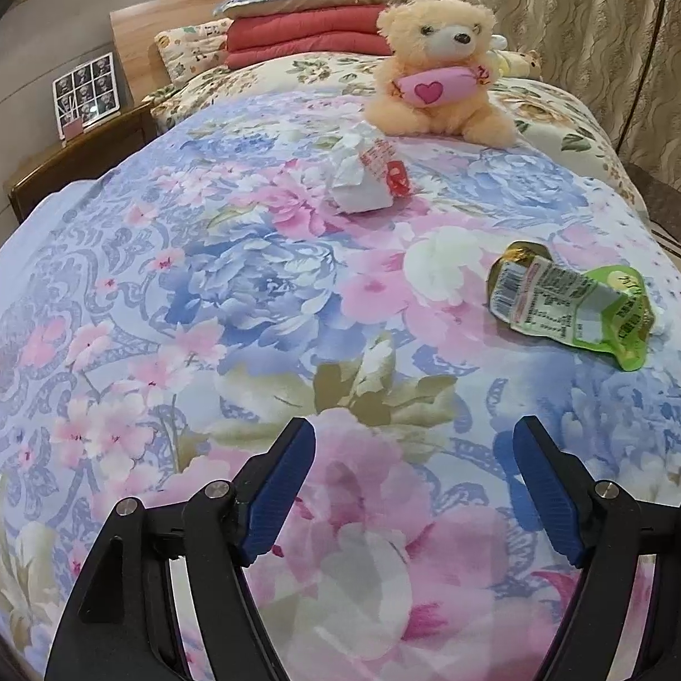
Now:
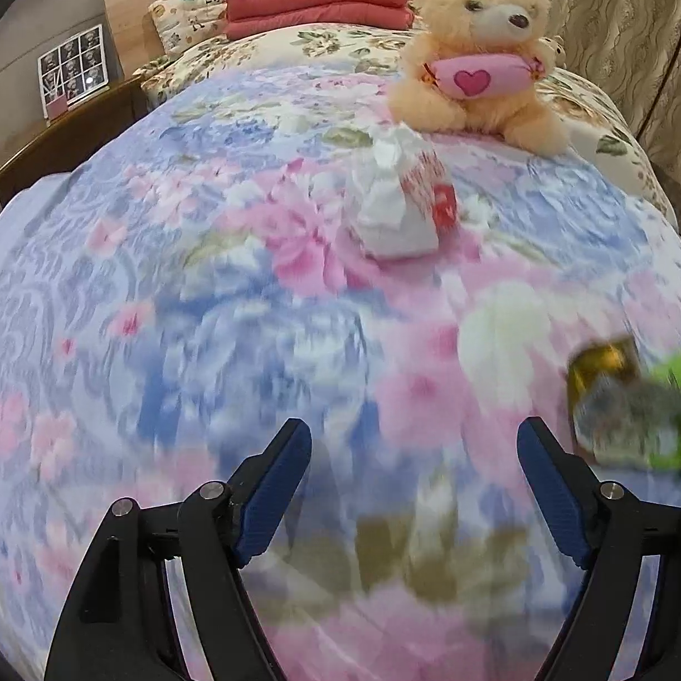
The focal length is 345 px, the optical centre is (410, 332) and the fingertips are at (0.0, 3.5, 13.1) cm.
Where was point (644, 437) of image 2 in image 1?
[566, 325]
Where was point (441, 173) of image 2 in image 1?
[394, 153]
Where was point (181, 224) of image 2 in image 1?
[204, 203]
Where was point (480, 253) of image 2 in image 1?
[428, 211]
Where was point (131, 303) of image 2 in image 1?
[166, 250]
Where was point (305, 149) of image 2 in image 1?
[299, 153]
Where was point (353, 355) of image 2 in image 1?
[326, 269]
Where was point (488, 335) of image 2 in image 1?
[428, 258]
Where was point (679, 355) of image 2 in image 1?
[599, 269]
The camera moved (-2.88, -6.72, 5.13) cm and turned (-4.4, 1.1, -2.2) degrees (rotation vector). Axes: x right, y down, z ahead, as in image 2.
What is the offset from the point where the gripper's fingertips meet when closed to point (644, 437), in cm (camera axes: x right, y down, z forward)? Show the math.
Same point in image 1: (566, 325)
Lens distortion: too large to triangulate
Depth by eye ≈ 13.6 cm
Right of the camera ≈ 11.6 cm
Down from the camera ≈ 5.2 cm
Offset = (right, down, depth) − fingertips = (11.6, 5.2, 13.6) − (0.0, 3.5, 13.1) = (11.6, 1.7, 0.5) cm
Would the fingertips close on that exact spot? no
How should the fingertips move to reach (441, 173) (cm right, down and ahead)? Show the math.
Same point in image 1: (394, 153)
Lens distortion: too large to triangulate
Depth by eye ≈ 17.4 cm
Right of the camera ≈ 1.7 cm
Down from the camera ≈ -8.7 cm
Offset = (right, down, depth) − fingertips = (1.7, -8.7, 17.4) − (0.0, 3.5, 13.1) = (1.7, -12.2, 4.3) cm
Would the fingertips close on that exact spot? no
